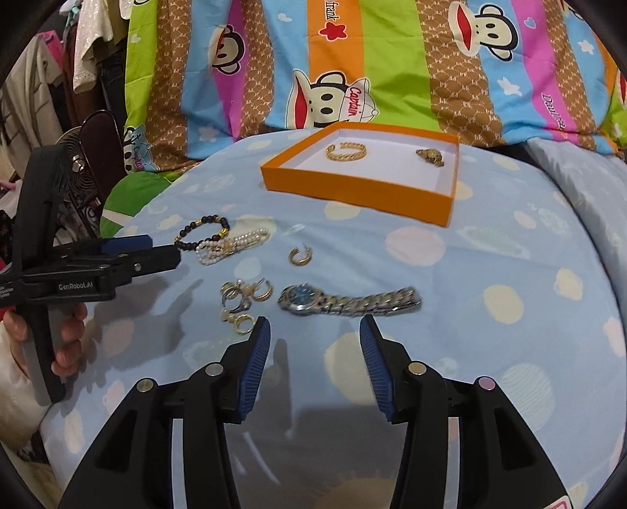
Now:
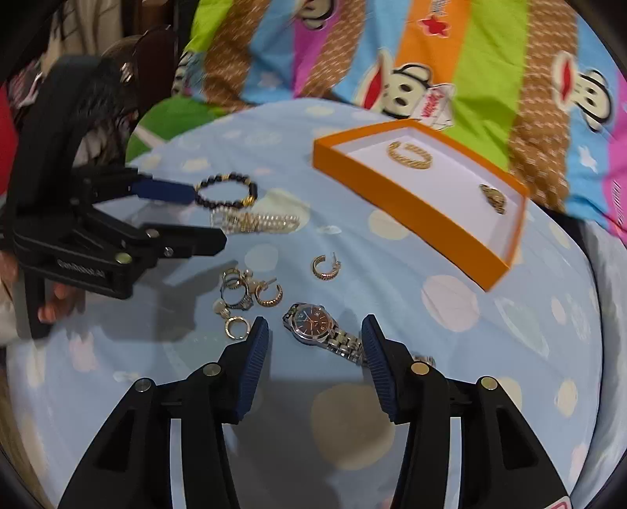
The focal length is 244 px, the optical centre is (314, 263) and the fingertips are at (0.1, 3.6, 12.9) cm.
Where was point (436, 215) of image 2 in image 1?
[382, 186]
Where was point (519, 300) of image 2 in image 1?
[481, 223]
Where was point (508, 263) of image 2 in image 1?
[453, 195]
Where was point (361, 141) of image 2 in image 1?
[301, 155]
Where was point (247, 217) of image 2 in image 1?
[226, 242]
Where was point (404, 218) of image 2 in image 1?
[354, 199]
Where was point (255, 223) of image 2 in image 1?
[234, 245]
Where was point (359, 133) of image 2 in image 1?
[297, 148]
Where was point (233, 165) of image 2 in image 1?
[201, 212]
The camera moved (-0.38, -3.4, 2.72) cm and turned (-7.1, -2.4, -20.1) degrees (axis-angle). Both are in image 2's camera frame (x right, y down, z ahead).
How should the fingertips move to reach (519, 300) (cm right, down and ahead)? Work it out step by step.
In image 1: (481, 223)
Lens distortion: too large to triangulate
Depth ~ 15.1 cm
Right of the camera ~ 17.5 cm
Down from the camera ~ 3.1 cm
Offset = (right, down, depth) - fingertips = (17.5, 3.1, 15.1) - (0.1, 3.6, 12.9) = (17.4, -0.5, 2.2) cm
Would the fingertips close on that exact spot? no
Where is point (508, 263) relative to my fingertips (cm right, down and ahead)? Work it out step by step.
In image 1: (453, 195)
Lens distortion: too large to triangulate
Depth ~ 14.2 cm
Right of the camera ~ 14.7 cm
Down from the camera ~ 0.0 cm
Offset = (right, down, depth) - fingertips = (14.7, 0.0, 14.2) - (0.1, 3.6, 12.9) = (14.6, -3.6, 1.3) cm
Would the fingertips close on that exact spot? no
